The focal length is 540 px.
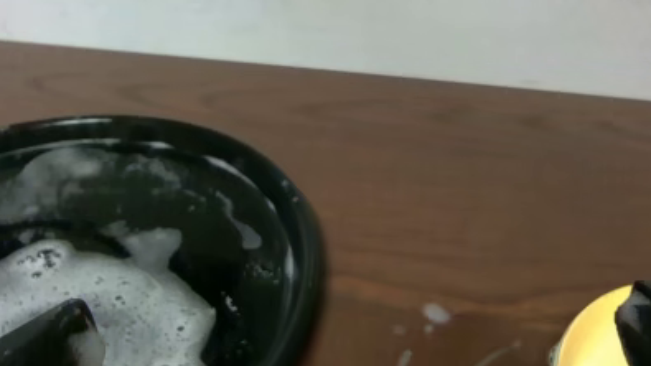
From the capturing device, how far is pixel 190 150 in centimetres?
44.8

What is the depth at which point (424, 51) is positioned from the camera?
1.922ft

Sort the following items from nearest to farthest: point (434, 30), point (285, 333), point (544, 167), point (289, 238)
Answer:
point (285, 333) → point (289, 238) → point (544, 167) → point (434, 30)

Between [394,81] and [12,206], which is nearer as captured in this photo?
[12,206]

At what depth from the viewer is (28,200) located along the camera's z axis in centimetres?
40.0

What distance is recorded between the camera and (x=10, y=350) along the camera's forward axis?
7.8 centimetres

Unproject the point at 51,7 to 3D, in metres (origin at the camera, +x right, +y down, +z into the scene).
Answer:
(-0.331, -0.213, 0.641)

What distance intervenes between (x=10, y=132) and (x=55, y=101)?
0.348ft

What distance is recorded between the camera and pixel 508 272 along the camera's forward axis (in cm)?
35.1

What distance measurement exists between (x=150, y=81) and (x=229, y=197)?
0.249m

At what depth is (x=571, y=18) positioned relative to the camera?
0.537m

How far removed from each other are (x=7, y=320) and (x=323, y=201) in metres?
0.213

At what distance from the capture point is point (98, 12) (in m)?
0.633

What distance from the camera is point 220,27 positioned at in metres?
0.613

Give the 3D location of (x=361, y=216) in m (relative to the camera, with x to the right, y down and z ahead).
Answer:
(0.027, 0.024, 0.397)

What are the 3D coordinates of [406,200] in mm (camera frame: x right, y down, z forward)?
(63, 13, 414)

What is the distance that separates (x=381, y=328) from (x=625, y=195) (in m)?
0.246

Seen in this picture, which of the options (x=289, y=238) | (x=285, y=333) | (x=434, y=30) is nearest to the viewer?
(x=285, y=333)

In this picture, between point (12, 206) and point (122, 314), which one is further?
point (12, 206)

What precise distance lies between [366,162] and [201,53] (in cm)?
29.0

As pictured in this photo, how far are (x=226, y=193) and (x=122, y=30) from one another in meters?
0.346

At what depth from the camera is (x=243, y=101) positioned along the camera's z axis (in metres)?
0.547

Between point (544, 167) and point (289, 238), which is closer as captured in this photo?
point (289, 238)
